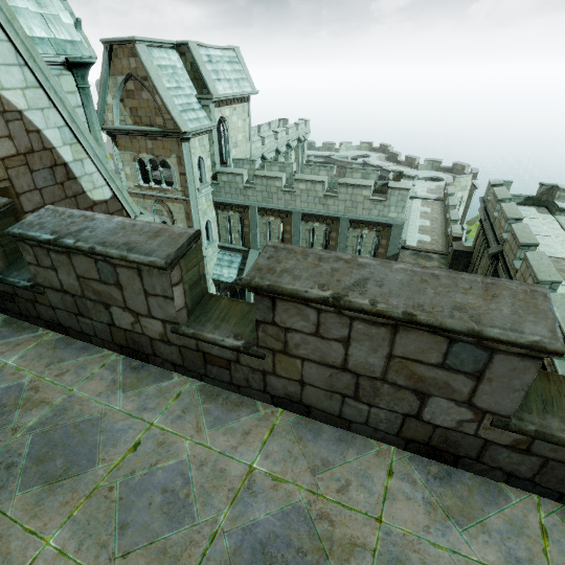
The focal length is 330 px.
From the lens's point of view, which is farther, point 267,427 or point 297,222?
point 297,222

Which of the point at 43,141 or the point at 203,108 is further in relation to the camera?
the point at 203,108

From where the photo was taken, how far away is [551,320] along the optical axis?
2477 millimetres

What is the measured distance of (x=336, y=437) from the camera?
3.48 meters

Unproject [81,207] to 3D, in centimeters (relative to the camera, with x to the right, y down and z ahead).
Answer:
(-438, -163, 710)

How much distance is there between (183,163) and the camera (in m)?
20.8

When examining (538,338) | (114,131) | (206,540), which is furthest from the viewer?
(114,131)

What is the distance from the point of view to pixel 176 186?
71.6 feet

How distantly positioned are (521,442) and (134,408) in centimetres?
376

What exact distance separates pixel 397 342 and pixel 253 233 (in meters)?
22.0

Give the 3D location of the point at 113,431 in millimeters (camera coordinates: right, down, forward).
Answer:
(-1803, 1586, 3482)

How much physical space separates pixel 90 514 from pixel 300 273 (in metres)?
2.78

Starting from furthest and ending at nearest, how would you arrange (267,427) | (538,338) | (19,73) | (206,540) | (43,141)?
(43,141) → (19,73) → (267,427) → (206,540) → (538,338)

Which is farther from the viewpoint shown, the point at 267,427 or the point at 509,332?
the point at 267,427

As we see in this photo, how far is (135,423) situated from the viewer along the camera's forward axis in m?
3.57

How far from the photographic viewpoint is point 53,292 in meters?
4.30

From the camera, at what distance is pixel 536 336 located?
7.81ft

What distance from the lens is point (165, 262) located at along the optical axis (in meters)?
3.28

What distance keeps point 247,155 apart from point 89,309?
26.1 meters

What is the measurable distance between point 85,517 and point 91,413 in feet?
3.67

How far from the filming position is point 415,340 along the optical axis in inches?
107

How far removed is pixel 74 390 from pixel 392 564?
3.71 m

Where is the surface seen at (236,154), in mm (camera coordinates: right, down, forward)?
(-3615, -10060, 26197)
